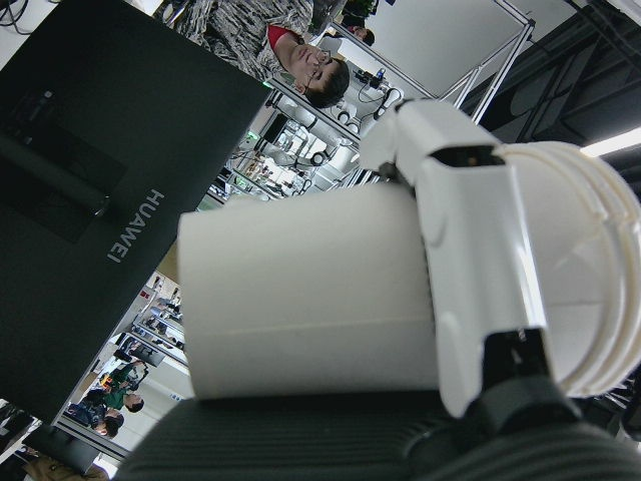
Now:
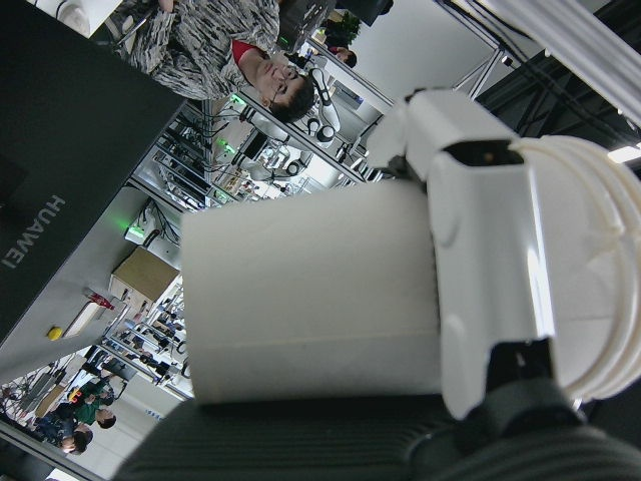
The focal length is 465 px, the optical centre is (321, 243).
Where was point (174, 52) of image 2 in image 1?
[211, 39]
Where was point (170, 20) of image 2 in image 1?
[209, 7]
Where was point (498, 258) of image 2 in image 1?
moved
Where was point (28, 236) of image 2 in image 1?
[131, 231]
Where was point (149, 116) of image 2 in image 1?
[237, 108]
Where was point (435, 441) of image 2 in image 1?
on the gripper
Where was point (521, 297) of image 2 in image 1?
moved
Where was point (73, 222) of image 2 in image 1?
[172, 216]
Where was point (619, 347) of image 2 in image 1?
moved
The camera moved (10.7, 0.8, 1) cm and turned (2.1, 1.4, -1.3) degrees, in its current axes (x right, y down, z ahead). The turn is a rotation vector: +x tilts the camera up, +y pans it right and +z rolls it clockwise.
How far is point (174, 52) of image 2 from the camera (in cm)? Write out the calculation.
In image 1: (211, 39)
Lens distortion: small
With the camera's turn undone = (211, 39) rotated by (-2.1, -1.4, 1.3) degrees = (205, 55)
Shift in x = 205 − 174 = 31 px
Pixels from centre = 205 − 321 = -116 px
Depth = (focal length × move right − pixels from centre × move ahead) / shift = (465 × 10.7 − (-116) × 1) / 31 = (4975.5 − (-116)) / 31 = 5091.5 / 31 = 164.2 cm
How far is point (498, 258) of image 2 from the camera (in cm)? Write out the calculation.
In image 1: it moved, so can't triangulate
Depth ≈ 9.4 cm
